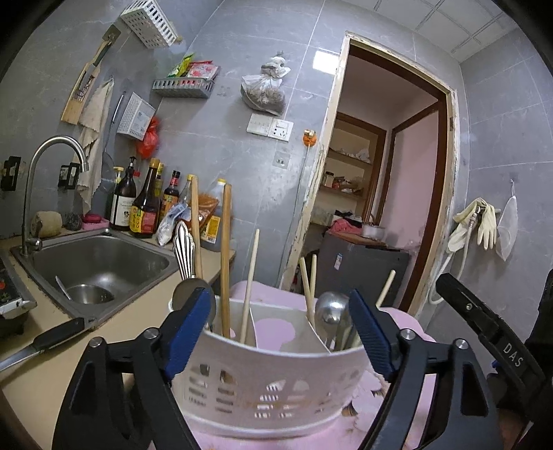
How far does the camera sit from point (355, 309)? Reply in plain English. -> Relative to the camera, point (355, 309) sits at a depth of 4.1 in.
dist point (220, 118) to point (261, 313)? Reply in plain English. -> The 3D distance between point (220, 118) and point (261, 313) comes to 31.8 in.
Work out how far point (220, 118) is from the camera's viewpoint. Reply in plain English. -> The range from the camera to point (220, 118) is 29.6 in.
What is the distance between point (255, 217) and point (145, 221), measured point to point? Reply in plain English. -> The direct distance between point (255, 217) and point (145, 221) works out to 15.9 in.
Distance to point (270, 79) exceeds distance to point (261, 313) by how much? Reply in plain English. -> Compared with point (261, 313), point (270, 79) is farther from the lens by 18.4 in.
